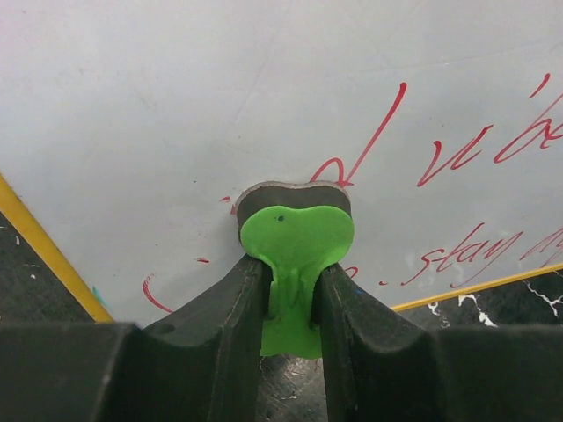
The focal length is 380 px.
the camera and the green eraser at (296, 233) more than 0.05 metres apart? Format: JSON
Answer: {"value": true}
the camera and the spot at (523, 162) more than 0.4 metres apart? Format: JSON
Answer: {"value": false}
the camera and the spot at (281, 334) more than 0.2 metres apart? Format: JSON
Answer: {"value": false}
